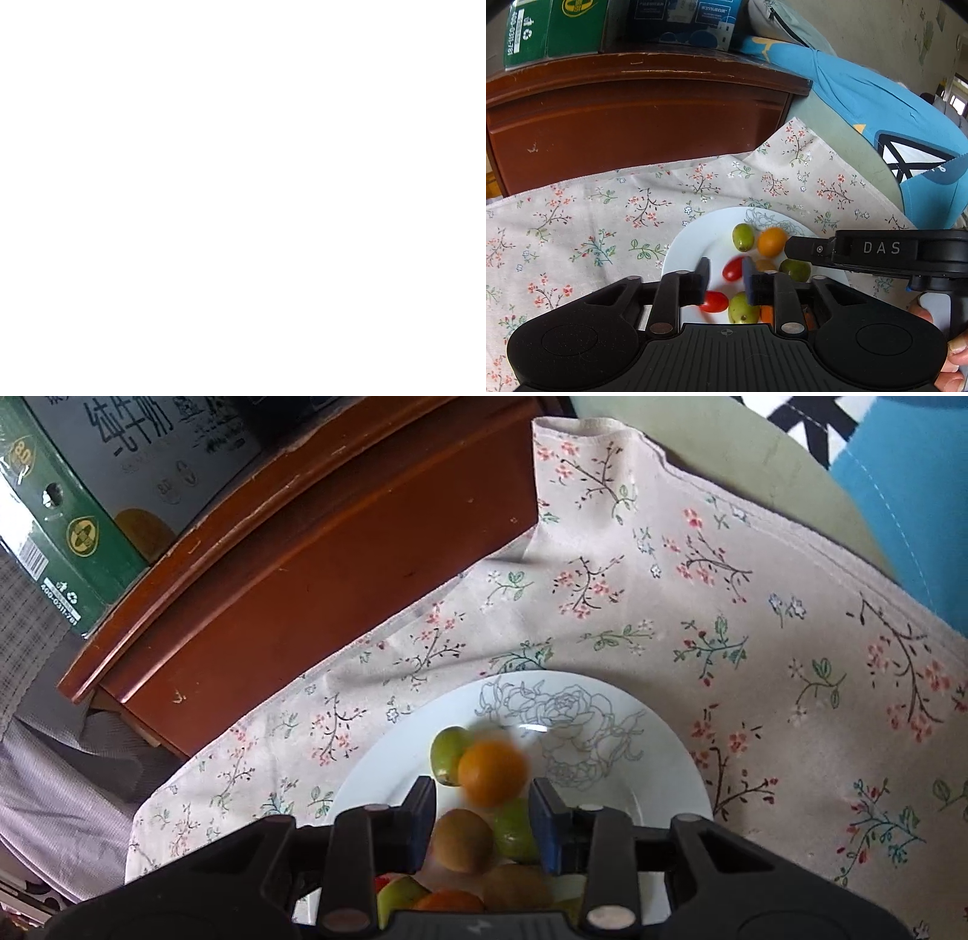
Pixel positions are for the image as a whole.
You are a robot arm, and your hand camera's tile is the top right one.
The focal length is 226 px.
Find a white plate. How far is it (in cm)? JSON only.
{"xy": [693, 240], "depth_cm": 22.6}
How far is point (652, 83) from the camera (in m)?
0.214
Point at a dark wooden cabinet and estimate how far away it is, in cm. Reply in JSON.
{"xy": [636, 120], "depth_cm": 23.8}
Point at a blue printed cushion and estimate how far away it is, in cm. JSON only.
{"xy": [907, 126], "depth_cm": 20.1}
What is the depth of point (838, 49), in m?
0.701
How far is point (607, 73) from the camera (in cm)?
16.8
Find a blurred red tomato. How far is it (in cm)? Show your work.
Pixel: (733, 269)
Opposite edges: (731, 281), (734, 257)
Size in the image = √((734 - 731)² + (281 - 257)²) = 24 px
Real size ≈ 2.4 cm
Depth = focal length · real size / size in the image = 226 · 2.4 / 24 = 22.6 cm
